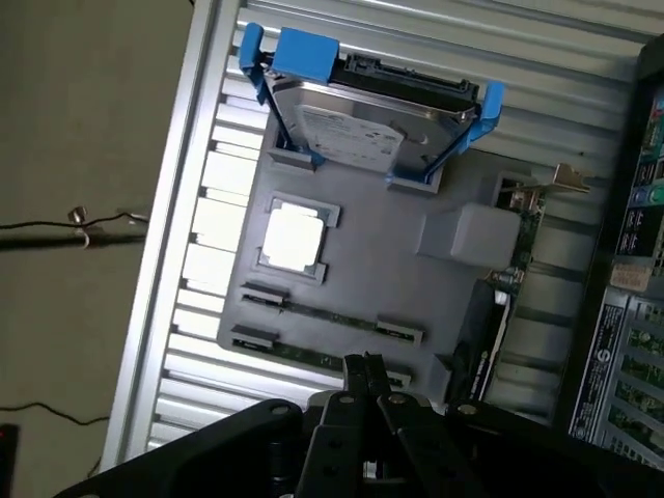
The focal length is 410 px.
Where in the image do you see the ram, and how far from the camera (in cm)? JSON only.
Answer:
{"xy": [302, 354], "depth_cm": 32.9}

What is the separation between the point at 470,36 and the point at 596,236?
19.3 cm

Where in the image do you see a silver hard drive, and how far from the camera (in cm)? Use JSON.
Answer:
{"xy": [348, 129], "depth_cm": 23.1}

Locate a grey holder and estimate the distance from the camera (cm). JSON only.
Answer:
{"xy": [384, 272], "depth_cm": 33.2}

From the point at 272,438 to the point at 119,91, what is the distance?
1.375 metres

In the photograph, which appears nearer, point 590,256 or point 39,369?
point 590,256

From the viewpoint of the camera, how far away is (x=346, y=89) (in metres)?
0.185

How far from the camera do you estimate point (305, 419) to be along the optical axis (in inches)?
4.23

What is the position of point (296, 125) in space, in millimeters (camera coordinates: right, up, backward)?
(-21, 78, -248)

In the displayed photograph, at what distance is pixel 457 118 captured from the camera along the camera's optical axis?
18.6 centimetres

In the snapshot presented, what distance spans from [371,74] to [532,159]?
0.210m

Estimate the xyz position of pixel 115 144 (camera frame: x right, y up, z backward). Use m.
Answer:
(-0.643, 0.325, -1.210)

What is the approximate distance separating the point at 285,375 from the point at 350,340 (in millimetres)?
63

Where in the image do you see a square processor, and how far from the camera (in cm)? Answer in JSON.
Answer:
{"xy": [292, 233], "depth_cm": 31.9}

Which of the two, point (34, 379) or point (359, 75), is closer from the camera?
point (359, 75)

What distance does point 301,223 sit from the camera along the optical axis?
1.047ft

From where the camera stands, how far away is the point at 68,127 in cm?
122.1

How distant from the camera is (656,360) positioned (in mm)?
279

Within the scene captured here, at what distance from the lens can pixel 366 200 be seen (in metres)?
0.331

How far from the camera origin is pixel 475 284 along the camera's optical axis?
0.303 meters

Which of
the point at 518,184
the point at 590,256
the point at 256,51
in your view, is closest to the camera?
the point at 256,51

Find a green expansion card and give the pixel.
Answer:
[510, 272]
